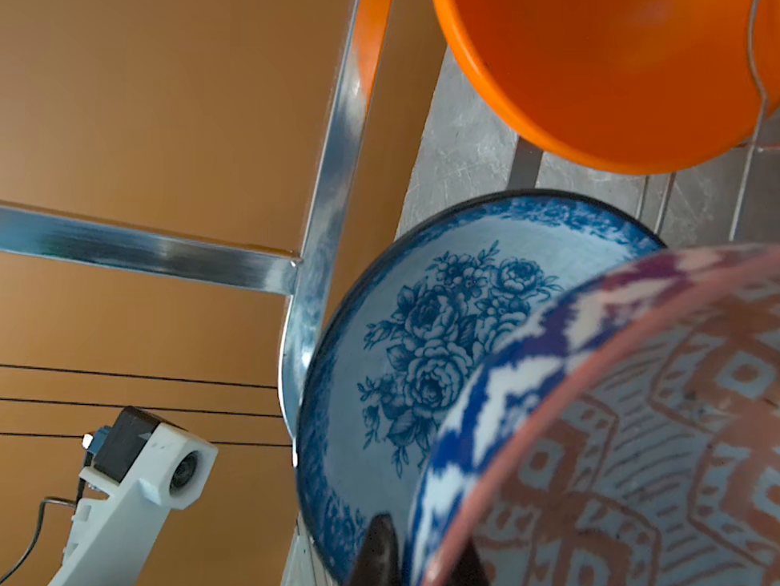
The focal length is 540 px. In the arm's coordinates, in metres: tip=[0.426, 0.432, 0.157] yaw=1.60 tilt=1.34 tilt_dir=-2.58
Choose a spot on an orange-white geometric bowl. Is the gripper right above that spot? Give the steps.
Orange-white geometric bowl: pixel (748, 474)
Going straight down, the gripper lands at: (700, 543)
Gap right in the picture ≈ 0.012 m
Gap up in the picture ≈ 0.013 m
Picture right, in the arm's axes = (cos(yaw), sin(yaw)) = (cos(1.60), sin(1.60)) = (-0.029, 1.000)
Picture up, in the arm's axes = (-sin(yaw), cos(yaw)) = (-1.000, -0.029)
Move = gap right · picture right + gap up · picture up = 0.012 · (-0.029, 1.000) + 0.013 · (-1.000, -0.029) = (-0.013, 0.012) m
Goal = tip + move = (0.426, 0.432) + (-0.013, 0.012) = (0.413, 0.444) m
Length of the move = √((-0.013)² + 0.012²) = 0.018 m
Lined up (within 0.02 m)? 0.018 < 0.02, so yes
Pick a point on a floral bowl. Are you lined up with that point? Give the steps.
Floral bowl: pixel (432, 332)
Going straight down, the gripper lands at: (700, 543)
Gap right in the picture ≈ -0.055 m
Gap up in the picture ≈ 0.060 m
Picture right, in the arm's axes = (cos(yaw), sin(yaw)) = (cos(1.60), sin(1.60)) = (-0.029, 1.000)
Picture up, in the arm's axes = (-sin(yaw), cos(yaw)) = (-1.000, -0.029)
Move = gap right · picture right + gap up · picture up = -0.055 · (-0.029, 1.000) + 0.060 · (-1.000, -0.029) = (-0.058, -0.057) m
Goal = tip + move = (0.426, 0.432) + (-0.058, -0.057) = (0.368, 0.375) m
Length of the move = √((-0.058)² + (-0.057)²) = 0.081 m
Lined up (within 0.02 m)? 0.081 ≥ 0.02, so no
